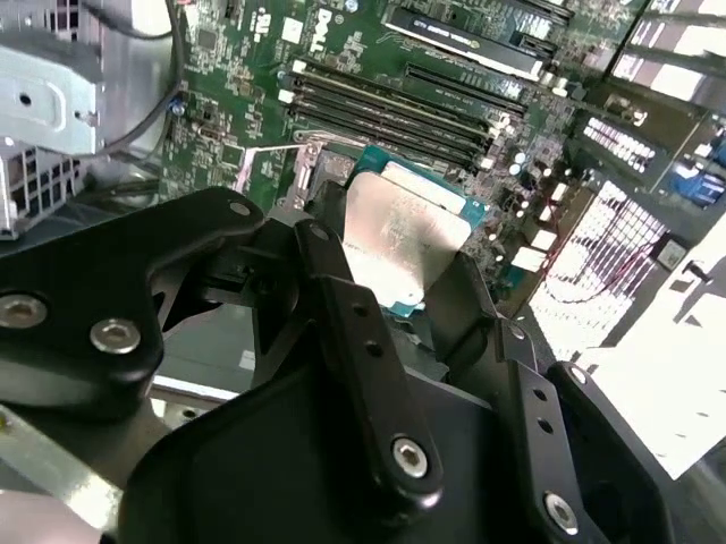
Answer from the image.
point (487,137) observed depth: 32.4 centimetres
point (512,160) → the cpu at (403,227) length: 22.6 centimetres
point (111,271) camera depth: 7.1 centimetres
